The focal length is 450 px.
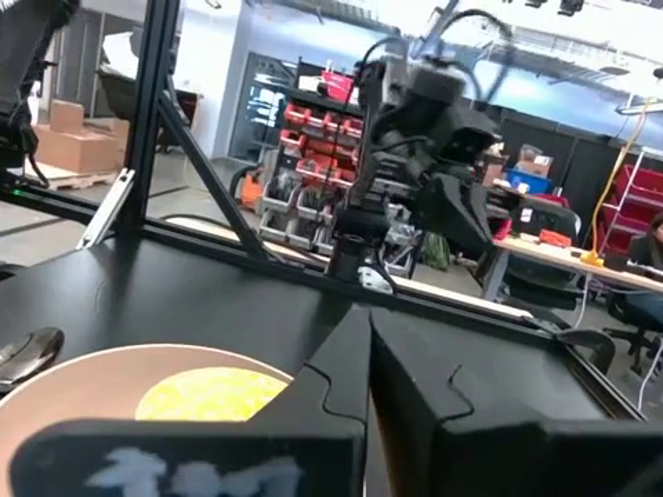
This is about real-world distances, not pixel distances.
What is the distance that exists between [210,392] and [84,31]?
5.169 m

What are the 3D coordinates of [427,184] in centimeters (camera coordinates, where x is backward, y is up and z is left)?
(-43.3, 6.2, -9.2)

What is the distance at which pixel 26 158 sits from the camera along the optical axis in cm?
73.1

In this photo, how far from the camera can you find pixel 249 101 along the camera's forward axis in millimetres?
4625

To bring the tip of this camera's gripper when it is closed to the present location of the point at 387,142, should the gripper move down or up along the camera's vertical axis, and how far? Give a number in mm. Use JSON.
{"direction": "up", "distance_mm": 144}

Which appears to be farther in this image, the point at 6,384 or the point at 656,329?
the point at 656,329

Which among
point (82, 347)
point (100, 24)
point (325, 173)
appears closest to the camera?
point (82, 347)

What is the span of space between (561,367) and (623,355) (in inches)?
116.10

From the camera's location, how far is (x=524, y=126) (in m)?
3.839

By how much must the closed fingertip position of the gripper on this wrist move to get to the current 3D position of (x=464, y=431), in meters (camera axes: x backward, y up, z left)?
(0.056, -0.003, -0.008)

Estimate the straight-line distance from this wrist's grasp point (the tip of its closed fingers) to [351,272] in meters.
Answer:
0.604

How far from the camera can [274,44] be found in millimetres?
4519

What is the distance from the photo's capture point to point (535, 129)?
12.589 ft

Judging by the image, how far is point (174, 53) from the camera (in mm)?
655

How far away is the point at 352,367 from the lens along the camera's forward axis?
7.2 centimetres

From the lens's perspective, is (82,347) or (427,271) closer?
(82,347)

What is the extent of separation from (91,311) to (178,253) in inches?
9.26

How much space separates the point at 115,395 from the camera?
1.014 feet

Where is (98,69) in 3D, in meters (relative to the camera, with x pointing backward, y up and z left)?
(-4.339, 1.771, 2.306)

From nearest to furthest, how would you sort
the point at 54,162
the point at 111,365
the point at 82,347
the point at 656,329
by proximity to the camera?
the point at 111,365
the point at 82,347
the point at 656,329
the point at 54,162

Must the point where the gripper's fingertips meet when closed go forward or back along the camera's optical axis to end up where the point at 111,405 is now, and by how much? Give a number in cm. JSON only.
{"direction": "forward", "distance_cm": 19.6}

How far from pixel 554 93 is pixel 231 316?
4.386 meters

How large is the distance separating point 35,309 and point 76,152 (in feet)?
10.965

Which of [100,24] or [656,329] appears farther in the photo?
[100,24]

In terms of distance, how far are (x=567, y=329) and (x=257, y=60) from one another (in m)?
4.503

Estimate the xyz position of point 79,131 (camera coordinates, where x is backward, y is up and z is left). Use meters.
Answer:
(-3.406, 0.908, 1.962)

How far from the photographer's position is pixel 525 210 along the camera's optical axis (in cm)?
245.2
